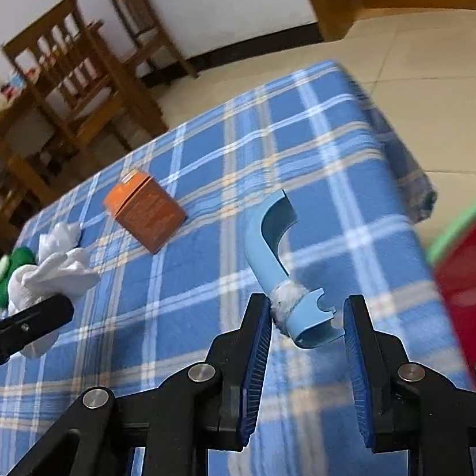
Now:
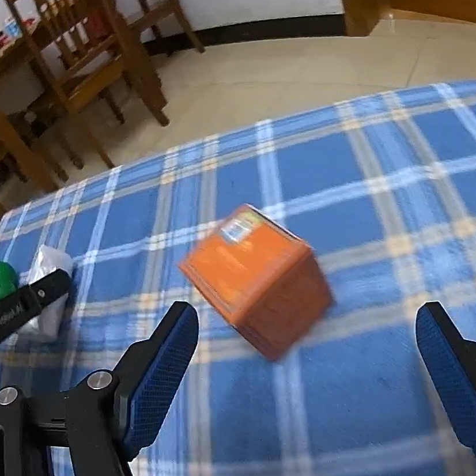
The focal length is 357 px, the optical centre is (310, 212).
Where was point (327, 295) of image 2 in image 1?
[181, 212]
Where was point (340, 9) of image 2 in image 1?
[312, 18]
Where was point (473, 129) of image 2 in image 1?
[305, 96]
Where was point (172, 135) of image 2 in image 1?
hidden
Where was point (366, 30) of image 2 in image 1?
[340, 33]
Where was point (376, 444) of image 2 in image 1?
[189, 290]
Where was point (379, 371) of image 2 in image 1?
[199, 249]
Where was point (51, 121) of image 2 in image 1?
[64, 159]
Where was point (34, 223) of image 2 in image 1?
[45, 221]
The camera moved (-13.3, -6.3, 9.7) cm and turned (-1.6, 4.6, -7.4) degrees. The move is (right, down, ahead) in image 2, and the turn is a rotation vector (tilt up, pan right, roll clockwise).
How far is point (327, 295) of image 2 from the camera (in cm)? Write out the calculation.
In image 1: (181, 212)
Lens distortion: too large to triangulate
Depth ≈ 16.4 cm
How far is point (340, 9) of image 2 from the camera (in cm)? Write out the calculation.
In image 1: (312, 18)
Lens distortion: too large to triangulate
Depth ≈ 158.8 cm
